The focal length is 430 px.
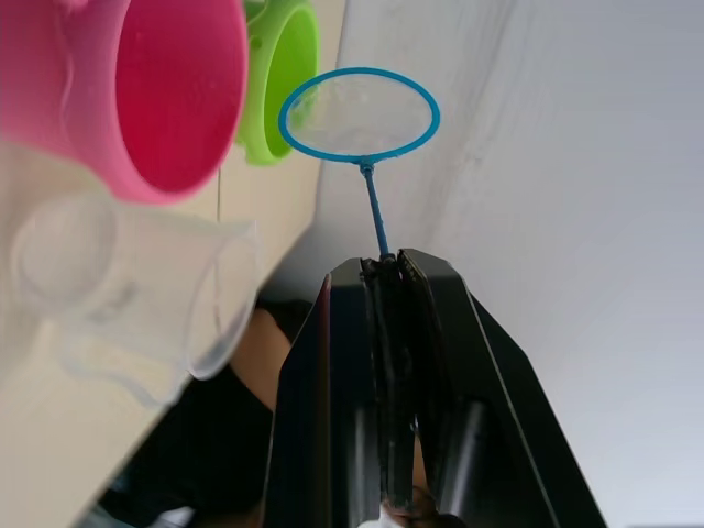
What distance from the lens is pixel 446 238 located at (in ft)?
2.73

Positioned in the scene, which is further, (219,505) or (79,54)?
(219,505)

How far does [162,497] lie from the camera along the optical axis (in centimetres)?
83.8

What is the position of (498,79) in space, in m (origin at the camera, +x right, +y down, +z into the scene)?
(0.236, -0.286, 0.688)

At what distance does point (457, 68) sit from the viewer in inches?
27.50

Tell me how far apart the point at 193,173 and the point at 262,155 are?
8.3 centimetres

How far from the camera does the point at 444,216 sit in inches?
32.05

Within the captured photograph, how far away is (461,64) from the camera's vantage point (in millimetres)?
694

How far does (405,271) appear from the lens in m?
0.08

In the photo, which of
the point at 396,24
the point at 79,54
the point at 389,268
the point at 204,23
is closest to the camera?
the point at 389,268

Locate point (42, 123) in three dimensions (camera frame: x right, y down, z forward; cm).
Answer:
(-12.2, -5.3, 16.9)

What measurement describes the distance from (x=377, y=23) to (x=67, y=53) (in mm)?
627

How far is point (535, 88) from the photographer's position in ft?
2.23

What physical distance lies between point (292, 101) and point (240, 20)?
5.5 cm

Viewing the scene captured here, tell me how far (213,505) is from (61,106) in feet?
2.94

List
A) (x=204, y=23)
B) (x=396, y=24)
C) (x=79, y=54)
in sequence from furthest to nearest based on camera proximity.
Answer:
(x=396, y=24) → (x=204, y=23) → (x=79, y=54)

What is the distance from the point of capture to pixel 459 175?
775 mm

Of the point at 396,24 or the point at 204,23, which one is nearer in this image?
the point at 204,23

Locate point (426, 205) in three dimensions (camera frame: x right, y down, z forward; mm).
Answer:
(140, -101, 812)

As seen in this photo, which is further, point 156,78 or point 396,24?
point 396,24

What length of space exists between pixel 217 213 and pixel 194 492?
2.209 feet

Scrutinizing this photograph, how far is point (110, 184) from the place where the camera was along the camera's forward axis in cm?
18.3
